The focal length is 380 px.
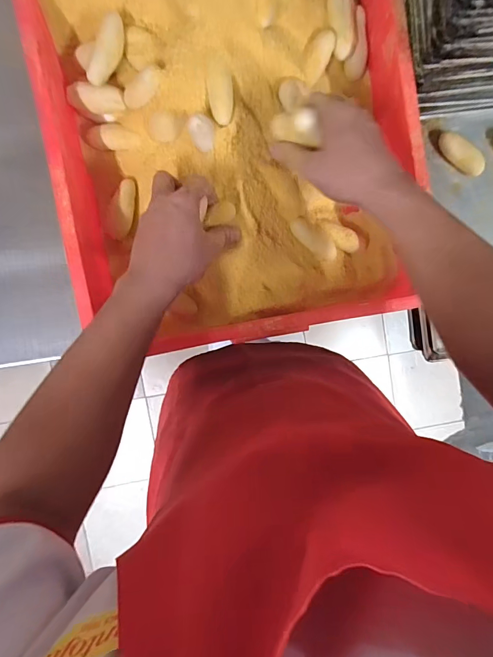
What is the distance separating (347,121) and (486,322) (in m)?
0.220

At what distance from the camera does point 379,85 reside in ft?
1.615

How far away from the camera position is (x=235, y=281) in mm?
472

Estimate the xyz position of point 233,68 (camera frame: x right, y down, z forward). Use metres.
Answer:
(-0.014, -0.289, 0.426)

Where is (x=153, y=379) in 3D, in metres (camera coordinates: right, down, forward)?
(-0.342, 0.189, 1.410)

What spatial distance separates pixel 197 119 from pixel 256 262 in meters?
0.167

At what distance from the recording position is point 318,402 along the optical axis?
35.7 centimetres

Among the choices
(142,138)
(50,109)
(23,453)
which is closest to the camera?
(23,453)

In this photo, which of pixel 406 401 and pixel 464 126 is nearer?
pixel 464 126

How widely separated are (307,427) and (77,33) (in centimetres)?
52.2

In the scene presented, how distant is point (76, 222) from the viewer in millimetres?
432

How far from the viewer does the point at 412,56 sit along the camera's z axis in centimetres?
44.0

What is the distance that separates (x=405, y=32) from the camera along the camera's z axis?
43.4 cm

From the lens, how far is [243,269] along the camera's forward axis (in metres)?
0.468

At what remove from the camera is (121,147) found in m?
0.478

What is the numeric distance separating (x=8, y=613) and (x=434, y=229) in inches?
15.30

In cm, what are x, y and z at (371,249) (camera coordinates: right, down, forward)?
(17.3, -10.9, 52.6)

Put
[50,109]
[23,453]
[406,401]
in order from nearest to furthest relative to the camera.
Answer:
[23,453] → [50,109] → [406,401]

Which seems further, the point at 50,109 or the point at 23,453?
the point at 50,109

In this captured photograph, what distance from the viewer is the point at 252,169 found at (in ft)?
1.553

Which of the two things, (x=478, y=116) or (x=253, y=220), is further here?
(x=478, y=116)

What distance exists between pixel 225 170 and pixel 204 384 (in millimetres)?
284

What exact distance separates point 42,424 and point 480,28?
537 millimetres
